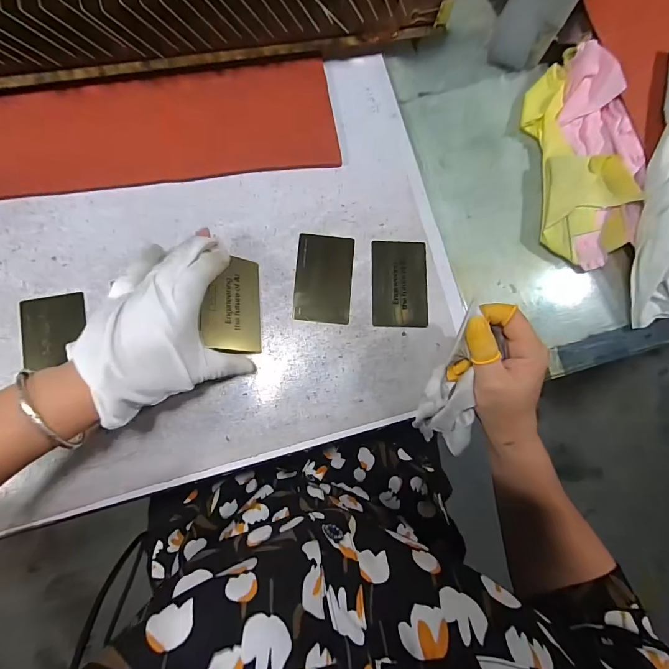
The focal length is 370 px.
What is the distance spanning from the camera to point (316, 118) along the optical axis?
37.5 centimetres

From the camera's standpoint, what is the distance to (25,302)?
0.326m

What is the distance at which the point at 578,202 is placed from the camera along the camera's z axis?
0.373m

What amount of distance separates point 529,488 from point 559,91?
40.5cm

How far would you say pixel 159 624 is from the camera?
0.157 meters

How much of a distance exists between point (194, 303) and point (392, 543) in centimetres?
21.1

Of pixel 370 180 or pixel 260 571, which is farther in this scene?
pixel 370 180

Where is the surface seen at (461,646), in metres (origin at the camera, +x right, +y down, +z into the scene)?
(0.056, 0.138, 0.163)

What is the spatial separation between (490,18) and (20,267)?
55.6cm

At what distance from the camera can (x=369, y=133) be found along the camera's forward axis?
1.251 feet

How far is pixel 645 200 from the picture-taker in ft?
1.206

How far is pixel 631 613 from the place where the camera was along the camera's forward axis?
0.907 feet

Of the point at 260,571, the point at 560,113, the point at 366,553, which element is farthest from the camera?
the point at 560,113

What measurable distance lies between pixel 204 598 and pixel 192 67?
44.1 cm

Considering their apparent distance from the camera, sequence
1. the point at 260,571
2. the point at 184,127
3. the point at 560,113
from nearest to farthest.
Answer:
the point at 260,571
the point at 184,127
the point at 560,113

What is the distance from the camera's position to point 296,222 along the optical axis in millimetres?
358

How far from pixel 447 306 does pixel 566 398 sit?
998 millimetres

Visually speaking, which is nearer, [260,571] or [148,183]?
[260,571]

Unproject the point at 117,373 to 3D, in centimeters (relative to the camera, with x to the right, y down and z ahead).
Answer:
(-14.4, 2.6, 24.6)

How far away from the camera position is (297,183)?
1.201ft

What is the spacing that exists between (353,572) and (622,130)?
480mm

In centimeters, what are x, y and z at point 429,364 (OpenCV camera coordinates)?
(8.7, 2.7, 33.8)

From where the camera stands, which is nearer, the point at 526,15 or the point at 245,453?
the point at 245,453
